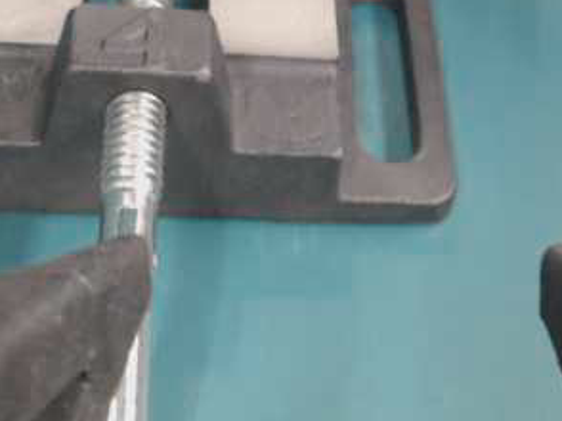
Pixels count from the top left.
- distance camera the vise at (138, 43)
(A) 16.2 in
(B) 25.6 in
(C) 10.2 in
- C
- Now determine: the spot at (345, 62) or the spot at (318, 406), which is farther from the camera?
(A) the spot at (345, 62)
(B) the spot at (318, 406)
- A
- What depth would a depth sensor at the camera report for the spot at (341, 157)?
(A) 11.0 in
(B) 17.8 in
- A
